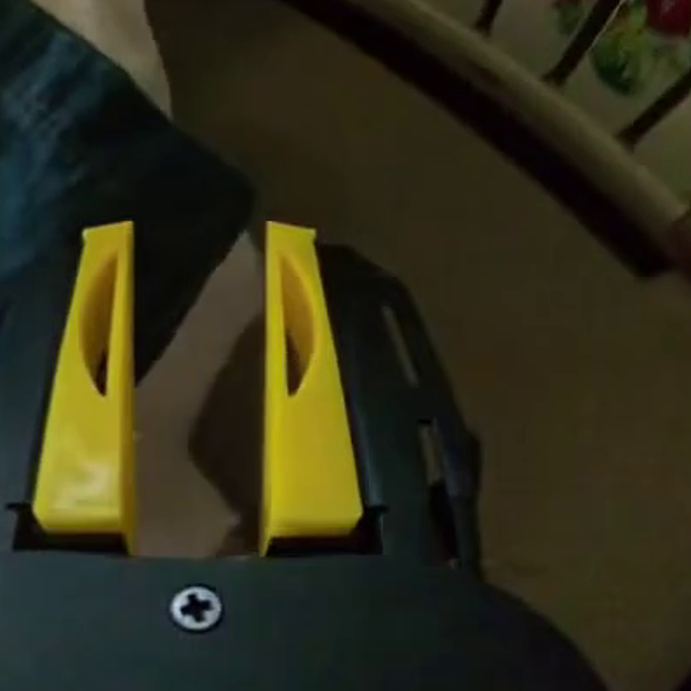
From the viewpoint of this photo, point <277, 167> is 101.5cm away.
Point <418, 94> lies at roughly 102.4cm from the camera.
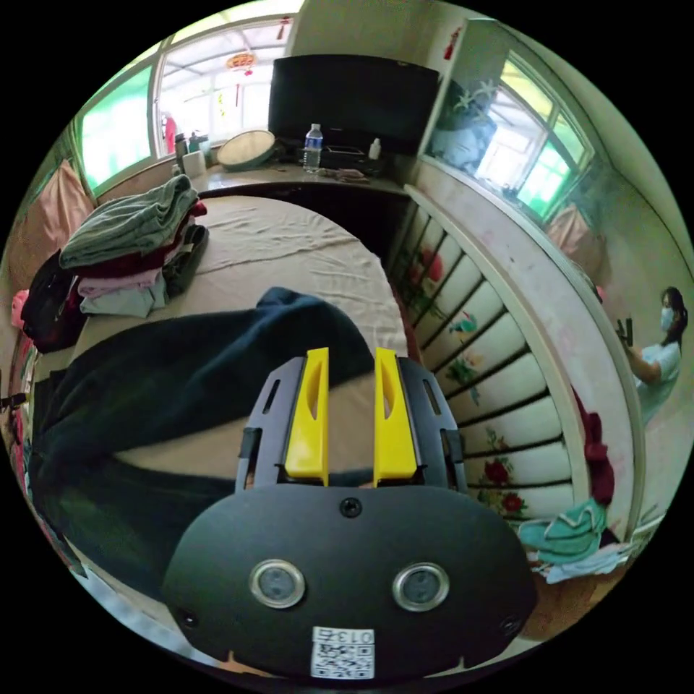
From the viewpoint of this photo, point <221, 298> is 36.4cm away.
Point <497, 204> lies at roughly 46.4cm from the camera.
